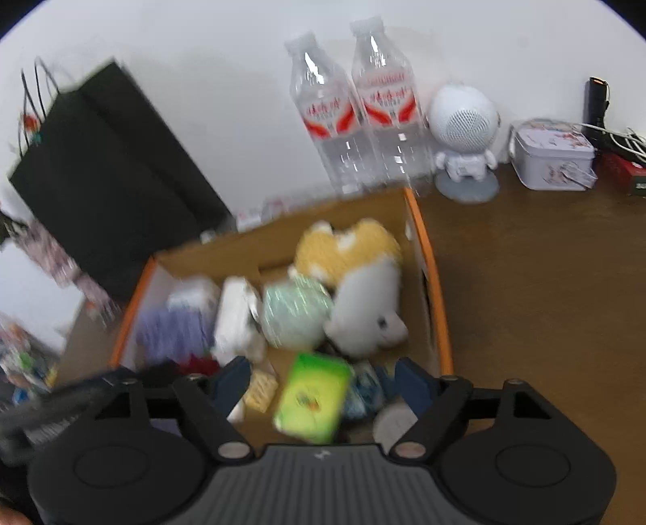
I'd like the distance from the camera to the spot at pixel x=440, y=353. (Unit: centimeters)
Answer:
It's about 16.7 centimeters away.
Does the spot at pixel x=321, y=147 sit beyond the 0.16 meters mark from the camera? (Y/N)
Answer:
Y.
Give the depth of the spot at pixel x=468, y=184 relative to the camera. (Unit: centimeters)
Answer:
Estimated at 31.9 centimeters.
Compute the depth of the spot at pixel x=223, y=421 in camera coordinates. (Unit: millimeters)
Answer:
Roughly 67 millimeters from the viewpoint.
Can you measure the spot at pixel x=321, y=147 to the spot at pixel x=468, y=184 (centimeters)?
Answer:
About 18.2 centimeters, straight-line.
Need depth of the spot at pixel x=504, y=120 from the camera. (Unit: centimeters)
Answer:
It's roughly 29.0 centimeters from the lens.
